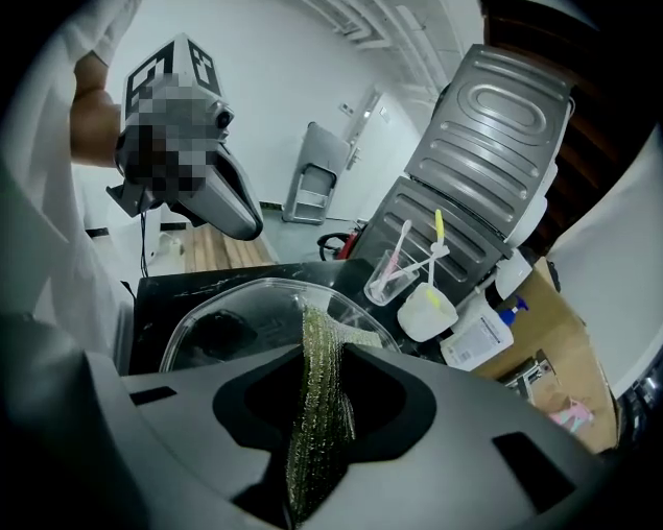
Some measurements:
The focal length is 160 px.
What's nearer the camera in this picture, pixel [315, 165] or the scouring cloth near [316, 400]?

scouring cloth near [316, 400]

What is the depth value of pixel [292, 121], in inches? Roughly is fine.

50

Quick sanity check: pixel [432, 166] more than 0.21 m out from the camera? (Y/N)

Y

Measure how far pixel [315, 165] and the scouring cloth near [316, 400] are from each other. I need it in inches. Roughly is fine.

75

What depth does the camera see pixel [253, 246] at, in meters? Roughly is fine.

1.37

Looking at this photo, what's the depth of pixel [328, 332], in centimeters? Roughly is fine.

10

